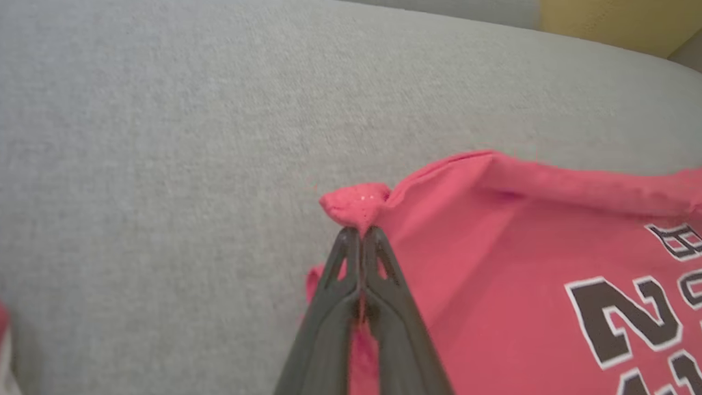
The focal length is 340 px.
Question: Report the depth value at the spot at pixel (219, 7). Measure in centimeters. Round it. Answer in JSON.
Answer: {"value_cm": 23}

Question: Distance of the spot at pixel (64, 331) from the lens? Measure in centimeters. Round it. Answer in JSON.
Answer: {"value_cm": 11}

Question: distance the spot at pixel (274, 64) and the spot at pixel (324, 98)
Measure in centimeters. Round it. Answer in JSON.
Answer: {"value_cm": 4}

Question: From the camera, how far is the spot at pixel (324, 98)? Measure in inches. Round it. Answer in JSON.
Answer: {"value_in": 8}

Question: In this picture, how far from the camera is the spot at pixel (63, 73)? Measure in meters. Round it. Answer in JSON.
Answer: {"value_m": 0.17}

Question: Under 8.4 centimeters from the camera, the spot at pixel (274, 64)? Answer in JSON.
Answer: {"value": false}

